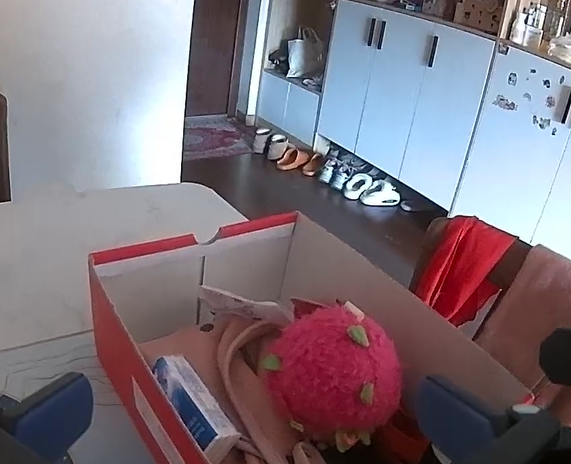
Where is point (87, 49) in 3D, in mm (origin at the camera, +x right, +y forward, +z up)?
(-506, 1179, 481)

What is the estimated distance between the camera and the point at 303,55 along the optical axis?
2930 millimetres

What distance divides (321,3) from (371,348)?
9.759 feet

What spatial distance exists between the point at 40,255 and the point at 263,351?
1.007 ft

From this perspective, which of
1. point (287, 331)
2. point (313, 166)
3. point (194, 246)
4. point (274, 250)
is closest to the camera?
point (287, 331)

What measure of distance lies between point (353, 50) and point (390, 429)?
238.1cm

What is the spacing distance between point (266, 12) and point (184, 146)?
3.278 ft

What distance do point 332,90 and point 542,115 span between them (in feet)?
4.050

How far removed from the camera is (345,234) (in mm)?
2232

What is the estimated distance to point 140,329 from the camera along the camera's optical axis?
0.430 meters

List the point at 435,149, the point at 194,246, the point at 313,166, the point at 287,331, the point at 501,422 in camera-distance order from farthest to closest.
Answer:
the point at 313,166
the point at 435,149
the point at 194,246
the point at 287,331
the point at 501,422

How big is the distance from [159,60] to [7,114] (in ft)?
1.436

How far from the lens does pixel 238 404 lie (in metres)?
0.328

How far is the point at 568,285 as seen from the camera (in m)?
0.583

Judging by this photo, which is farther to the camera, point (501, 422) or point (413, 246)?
point (413, 246)

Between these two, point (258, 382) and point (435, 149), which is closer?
point (258, 382)

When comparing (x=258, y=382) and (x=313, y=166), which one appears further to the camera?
(x=313, y=166)

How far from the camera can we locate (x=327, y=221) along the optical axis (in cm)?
229.3

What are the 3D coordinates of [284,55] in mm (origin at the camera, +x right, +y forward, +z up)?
(-1, 3048, 1117)

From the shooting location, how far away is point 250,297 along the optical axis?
0.496 meters

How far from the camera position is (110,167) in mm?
1389

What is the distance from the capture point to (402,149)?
2341 millimetres

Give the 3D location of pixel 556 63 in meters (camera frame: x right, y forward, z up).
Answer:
(1.010, 1.608, 0.638)
